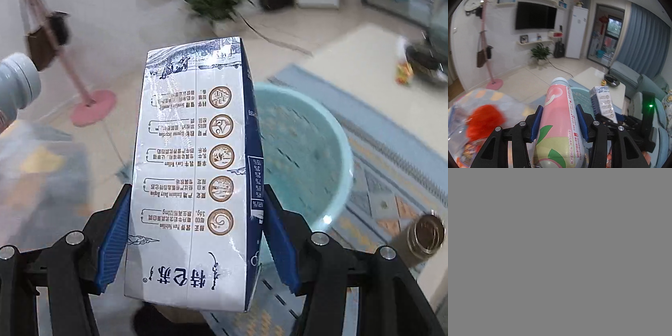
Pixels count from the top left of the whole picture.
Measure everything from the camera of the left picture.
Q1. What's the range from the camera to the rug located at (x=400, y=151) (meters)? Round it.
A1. 0.47 meters

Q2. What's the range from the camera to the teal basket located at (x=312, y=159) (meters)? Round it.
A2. 0.34 meters

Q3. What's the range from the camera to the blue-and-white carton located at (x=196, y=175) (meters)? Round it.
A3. 0.09 meters

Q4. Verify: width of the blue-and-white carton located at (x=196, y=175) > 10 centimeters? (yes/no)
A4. no

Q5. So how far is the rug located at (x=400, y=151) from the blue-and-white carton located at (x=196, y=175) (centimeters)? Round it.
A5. 64 centimeters

